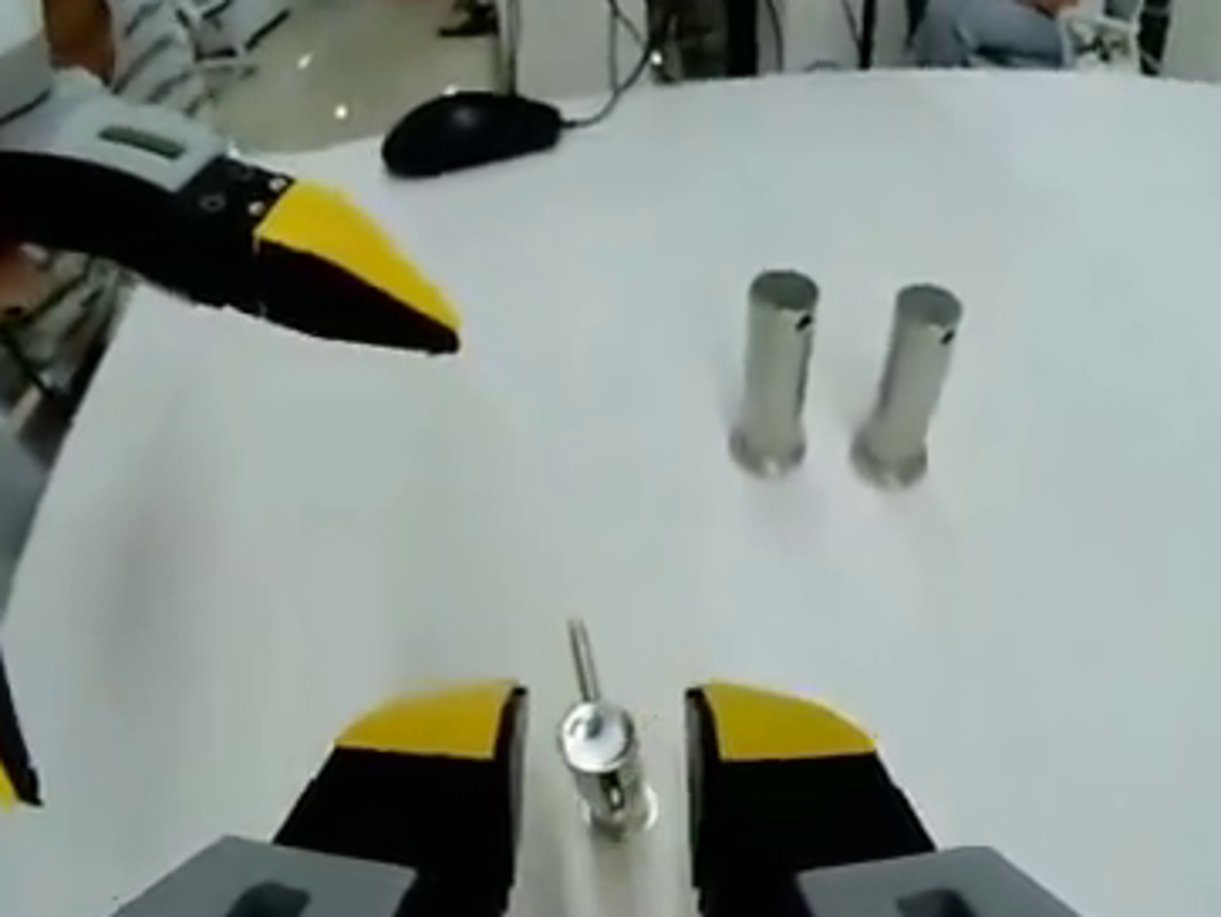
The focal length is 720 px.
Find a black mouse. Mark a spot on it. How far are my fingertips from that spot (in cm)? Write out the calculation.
Where the fingertips would meet: pixel (606, 701), depth ≈ 12.5 cm
Black mouse: pixel (473, 126), depth ≈ 39.7 cm
Forward = object depth - fingertip depth = 39.7 - 12.5 = 27.2 cm
Right of the fingertips ≈ -6.9 cm
Down from the fingertips ≈ -20.7 cm
Total distance = sqrt(forward^2 + right^2 + down^2) = sqrt(27.2^2 + (-6.9)^2 + (-20.7)^2) = 34.9 cm
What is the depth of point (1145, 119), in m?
0.420
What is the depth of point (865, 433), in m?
0.219
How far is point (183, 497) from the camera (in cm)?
23.8
